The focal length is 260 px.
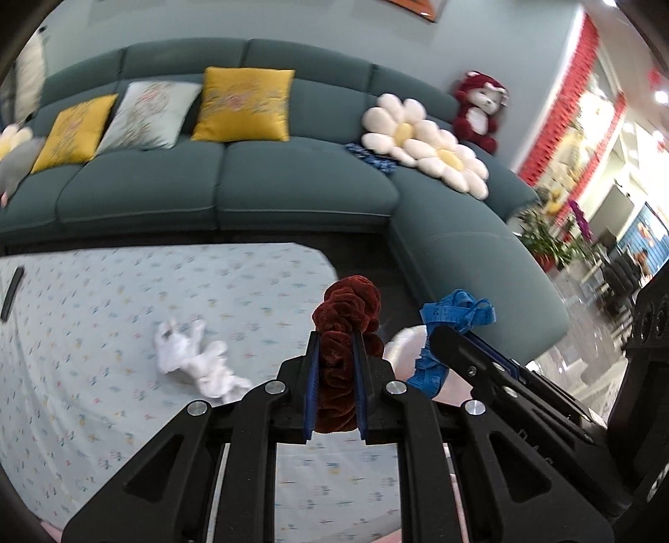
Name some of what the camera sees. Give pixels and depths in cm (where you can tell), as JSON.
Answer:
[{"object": "crumpled white tissue", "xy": [192, 359], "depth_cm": 29.0}, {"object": "dark red velvet scrunchie", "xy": [347, 317], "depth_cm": 11.8}, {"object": "tape", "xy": [455, 313], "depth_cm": 14.4}, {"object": "teal corner sofa", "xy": [292, 184], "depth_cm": 84.5}, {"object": "floral tablecloth", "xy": [104, 333]}]

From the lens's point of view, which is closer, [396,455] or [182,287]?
[396,455]

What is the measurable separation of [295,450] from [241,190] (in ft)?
2.472

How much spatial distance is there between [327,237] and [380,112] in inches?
29.30

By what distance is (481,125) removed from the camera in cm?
140.5

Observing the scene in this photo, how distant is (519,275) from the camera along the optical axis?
80.4cm

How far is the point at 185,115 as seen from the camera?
841 mm

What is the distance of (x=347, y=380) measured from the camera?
10.6cm

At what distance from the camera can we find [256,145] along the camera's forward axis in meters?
0.940

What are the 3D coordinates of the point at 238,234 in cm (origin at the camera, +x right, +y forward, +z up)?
(-37.1, 93.8, 14.1)

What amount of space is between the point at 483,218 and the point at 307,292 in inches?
38.53

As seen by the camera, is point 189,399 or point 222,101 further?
point 222,101

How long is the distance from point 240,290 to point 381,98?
131.4 centimetres

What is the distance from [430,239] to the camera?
2.787 feet

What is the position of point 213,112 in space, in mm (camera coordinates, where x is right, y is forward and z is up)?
(-523, 865, 686)

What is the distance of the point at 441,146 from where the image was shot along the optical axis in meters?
1.270

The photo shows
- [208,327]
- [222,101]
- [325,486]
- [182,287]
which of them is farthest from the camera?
[222,101]

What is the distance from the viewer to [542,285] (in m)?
0.831
